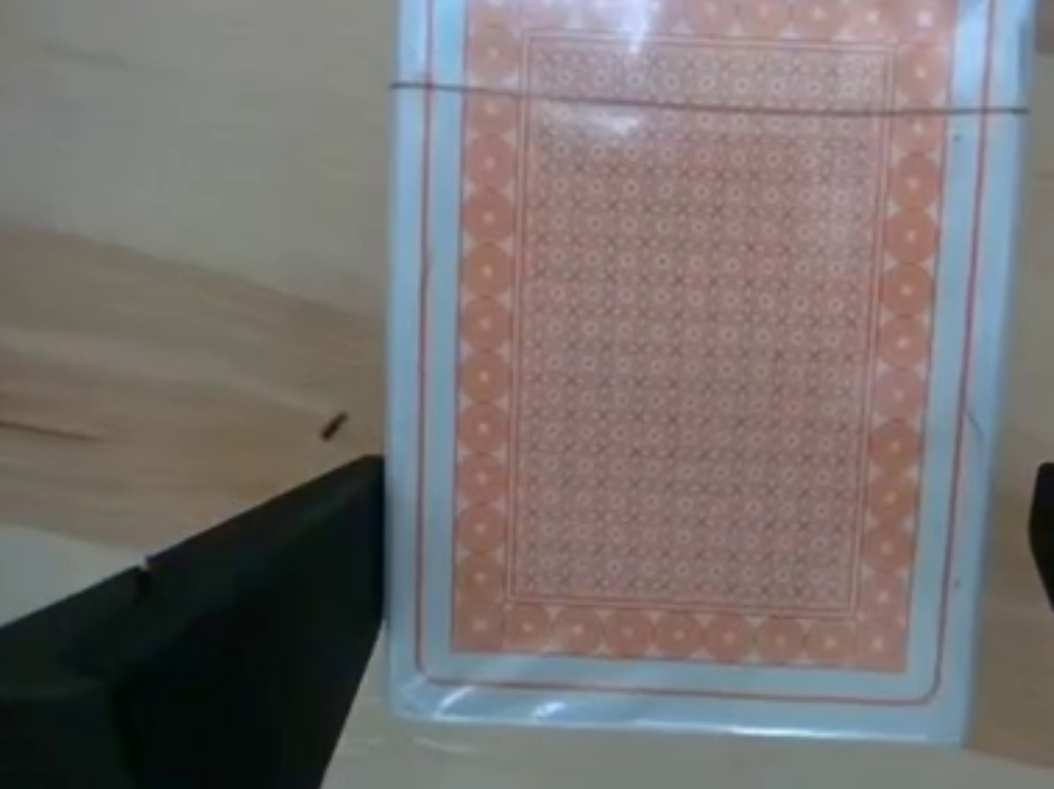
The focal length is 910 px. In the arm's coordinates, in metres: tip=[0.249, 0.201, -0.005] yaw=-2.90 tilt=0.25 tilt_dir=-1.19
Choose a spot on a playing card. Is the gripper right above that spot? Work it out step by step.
Playing card: pixel (704, 313)
Where the gripper would land: (725, 496)
Error right in the image ≈ -0.004 m
Error up in the image ≈ 0.023 m
Image right, in the arm's axes = (cos(yaw), sin(yaw)) = (cos(-2.90), sin(-2.90)) = (-0.971, -0.239)
Image up, in the arm's axes = (-sin(yaw), cos(yaw)) = (0.239, -0.971)
Move = error right * image right + error up * image up = -0.004 * (-0.971, -0.239) + 0.023 * (0.239, -0.971) = (0.009, -0.021) m
Goal = tip + move = (0.249, 0.201) + (0.009, -0.021) = (0.258, 0.180) m
Length of the move = sqrt(0.009^2 + (-0.021)^2) = 0.023 m
Lined up (within 0.02 m)? 0.023 >= 0.02, so no
